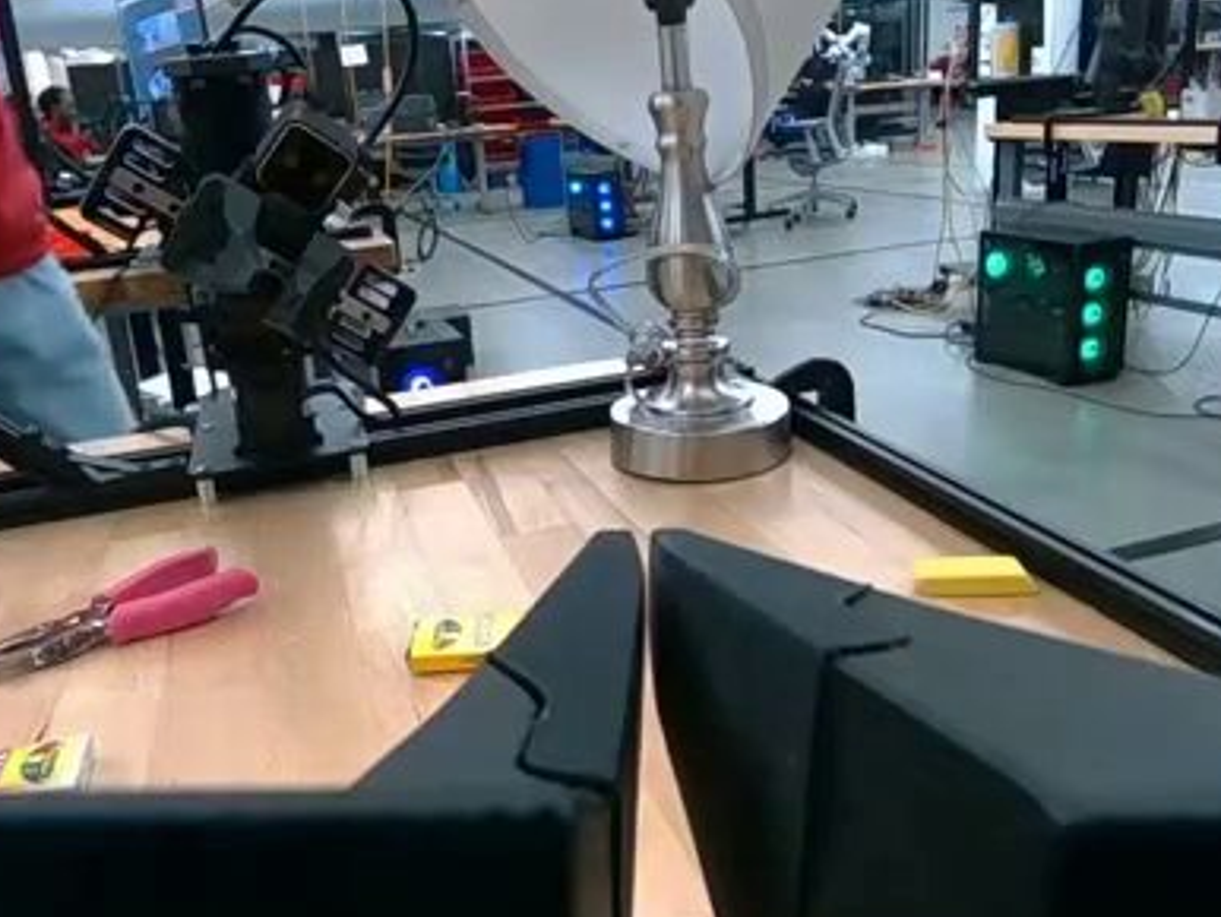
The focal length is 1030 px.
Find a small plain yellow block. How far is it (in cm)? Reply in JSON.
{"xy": [985, 577], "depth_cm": 50.8}
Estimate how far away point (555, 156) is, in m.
5.655
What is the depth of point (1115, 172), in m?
3.451
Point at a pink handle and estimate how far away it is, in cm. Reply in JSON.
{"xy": [185, 608], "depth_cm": 53.5}
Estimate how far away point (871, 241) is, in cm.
506.1
